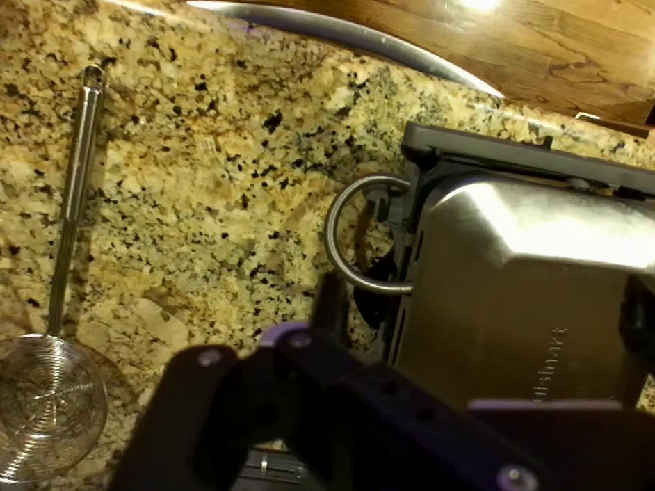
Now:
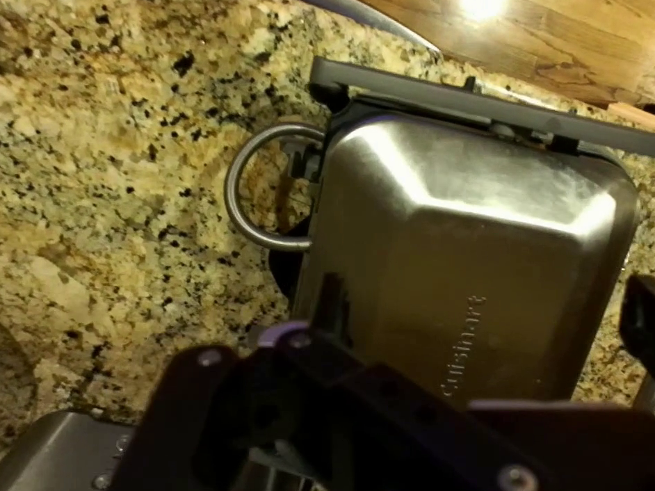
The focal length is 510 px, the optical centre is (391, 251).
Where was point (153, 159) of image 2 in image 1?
[245, 207]
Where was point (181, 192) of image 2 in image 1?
[270, 235]
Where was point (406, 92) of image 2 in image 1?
[491, 152]
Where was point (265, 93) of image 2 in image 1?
[345, 143]
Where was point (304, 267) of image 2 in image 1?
[404, 308]
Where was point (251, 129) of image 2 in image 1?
[333, 176]
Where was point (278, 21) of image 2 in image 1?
[357, 80]
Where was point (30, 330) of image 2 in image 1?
[136, 364]
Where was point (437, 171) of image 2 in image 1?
[526, 223]
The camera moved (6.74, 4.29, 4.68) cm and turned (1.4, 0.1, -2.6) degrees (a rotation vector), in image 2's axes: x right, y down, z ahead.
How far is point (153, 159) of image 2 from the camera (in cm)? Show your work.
Match in image 1: (245, 207)
Lens distortion: small
Without the rotation = (245, 207) rotated by (-1.4, -0.1, 2.6) degrees = (246, 213)
Disparity in x = 246 - 153 = 93 px
Pixels from centre = 246 - 391 = -145 px
Depth = (focal length · move right - pixels from centre · move ahead) / disparity = (510 · 6.74 - (-145) · 4.68) / 93 = (3437.4 - (-678.6)) / 93 = 4116 / 93 = 44.3 cm
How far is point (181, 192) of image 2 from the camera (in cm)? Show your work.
Match in image 1: (270, 235)
Lens distortion: small
Without the rotation = (270, 235) rotated by (-1.4, -0.1, 2.6) degrees = (270, 242)
Disparity in x = 270 - 181 = 89 px
Pixels from centre = 270 - 391 = -121 px
Depth = (focal length · move right - pixels from centre · move ahead) / disparity = (510 · 6.74 - (-121) · 4.68) / 89 = (3437.4 - (-566.28)) / 89 = 4003.68 / 89 = 45.0 cm
